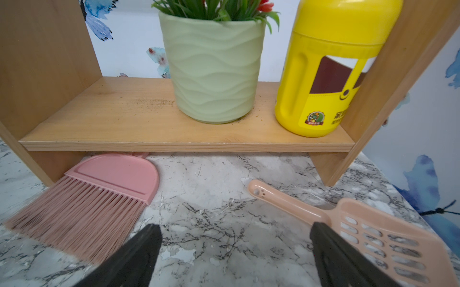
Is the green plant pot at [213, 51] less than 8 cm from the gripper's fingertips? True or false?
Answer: false
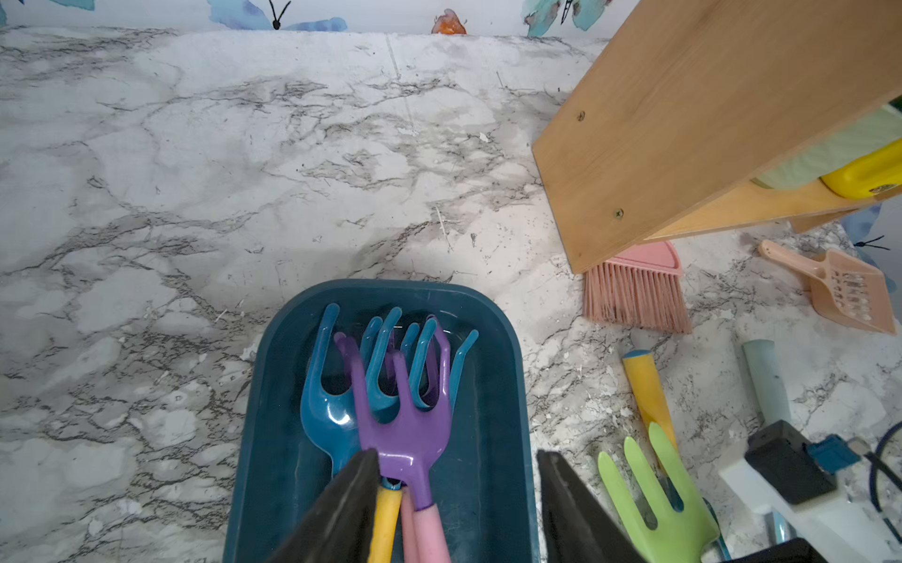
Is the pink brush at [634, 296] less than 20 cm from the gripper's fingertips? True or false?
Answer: false
